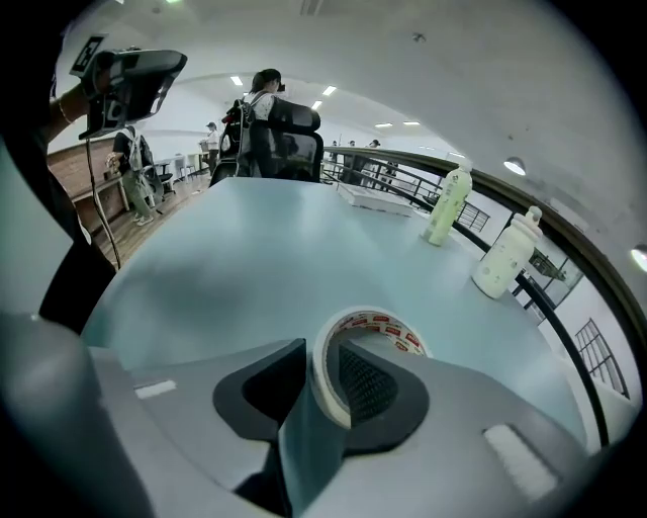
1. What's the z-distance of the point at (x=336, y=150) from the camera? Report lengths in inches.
About 68.3 inches from the camera.
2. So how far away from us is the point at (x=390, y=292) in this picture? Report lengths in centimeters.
Around 18.4 centimeters.
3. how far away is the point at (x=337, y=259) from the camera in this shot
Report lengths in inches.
About 8.6 inches from the camera.
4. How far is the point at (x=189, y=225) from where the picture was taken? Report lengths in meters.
It's 0.223 meters away.
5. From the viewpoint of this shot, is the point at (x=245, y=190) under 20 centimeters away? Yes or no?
No.
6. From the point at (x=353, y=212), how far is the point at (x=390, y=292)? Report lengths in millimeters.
Somewhere around 278 millimeters.
